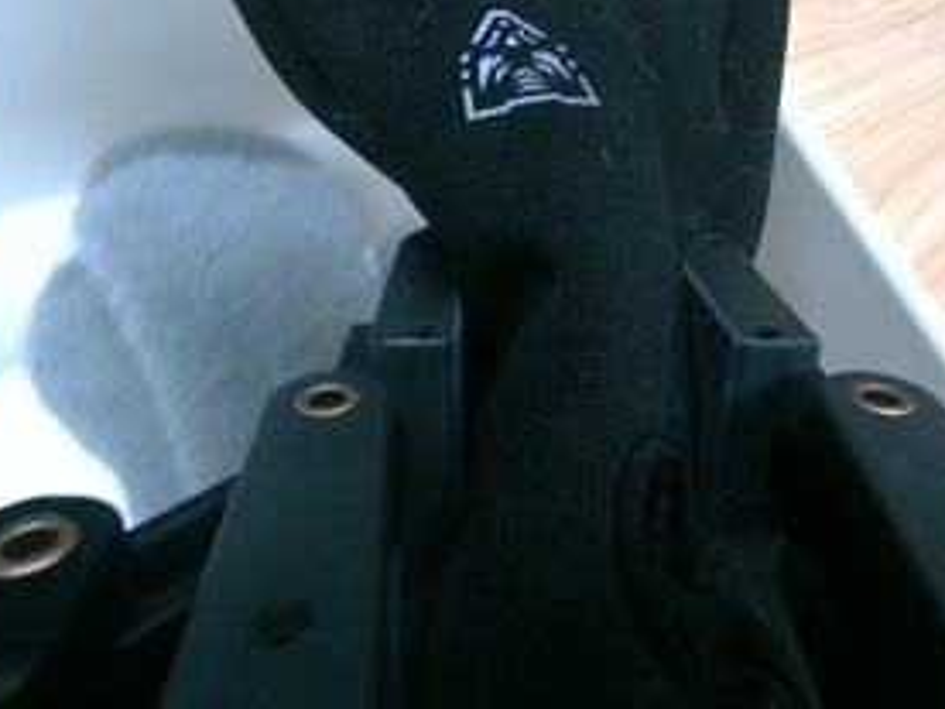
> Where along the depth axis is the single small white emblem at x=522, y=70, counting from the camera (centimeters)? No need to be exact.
About 9 centimeters.
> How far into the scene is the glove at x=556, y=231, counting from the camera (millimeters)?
That's 89 millimeters.
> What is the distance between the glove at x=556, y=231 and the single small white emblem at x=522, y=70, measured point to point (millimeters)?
They're about 22 millimeters apart.
